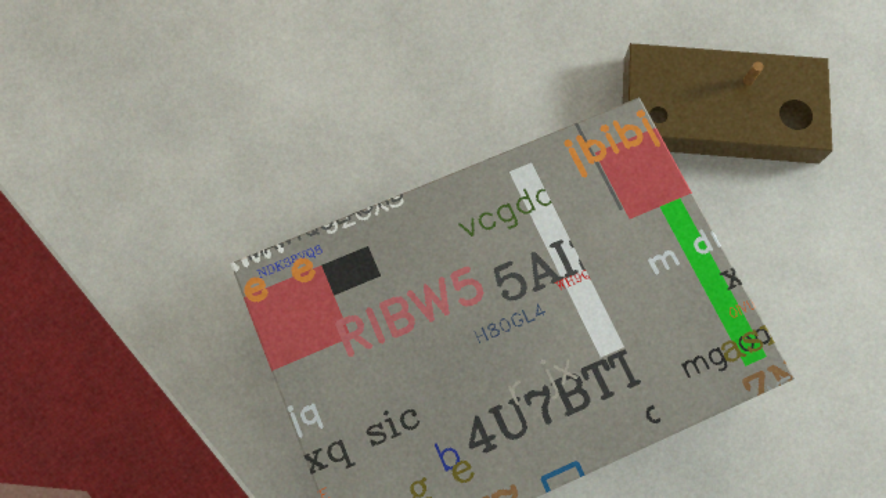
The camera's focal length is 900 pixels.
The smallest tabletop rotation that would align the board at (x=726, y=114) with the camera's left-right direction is 5°.
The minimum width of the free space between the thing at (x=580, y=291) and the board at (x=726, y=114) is 0.9 centimeters.
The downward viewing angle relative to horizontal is 73°.
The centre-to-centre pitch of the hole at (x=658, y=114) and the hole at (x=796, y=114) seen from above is 5.7 centimeters.
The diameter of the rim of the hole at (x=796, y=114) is 1.4 centimeters.
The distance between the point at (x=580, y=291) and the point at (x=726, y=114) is 12.4 centimeters.
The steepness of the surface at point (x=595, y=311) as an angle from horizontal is 0°.
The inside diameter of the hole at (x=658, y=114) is 0.8 centimeters.
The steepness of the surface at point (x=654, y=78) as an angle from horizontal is 0°.
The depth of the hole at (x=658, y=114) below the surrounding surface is 0.4 centimeters.
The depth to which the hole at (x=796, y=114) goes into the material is 0.7 centimeters.
